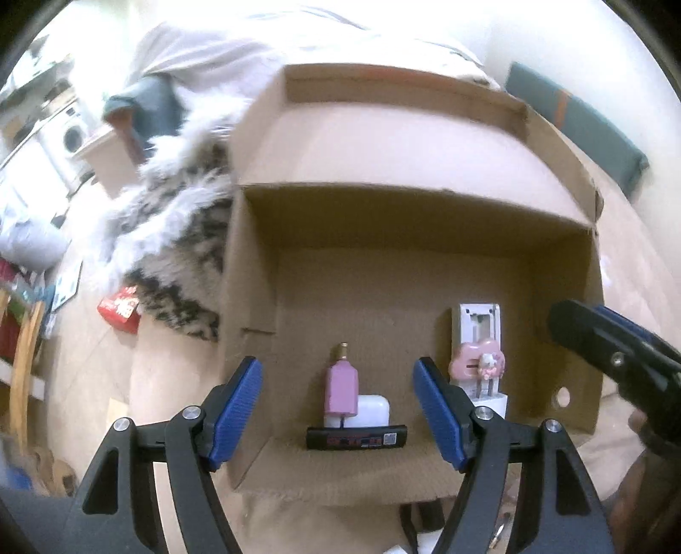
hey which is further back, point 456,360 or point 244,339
Point 456,360
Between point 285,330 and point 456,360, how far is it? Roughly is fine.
Approx. 0.14 m
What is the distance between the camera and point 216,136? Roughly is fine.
Approx. 0.17 m
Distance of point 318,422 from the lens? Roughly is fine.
Approx. 0.20 m
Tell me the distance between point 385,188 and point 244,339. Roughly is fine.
Approx. 0.12 m
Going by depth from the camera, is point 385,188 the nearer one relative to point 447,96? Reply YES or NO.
YES
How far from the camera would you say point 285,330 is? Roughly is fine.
Approx. 0.22 m
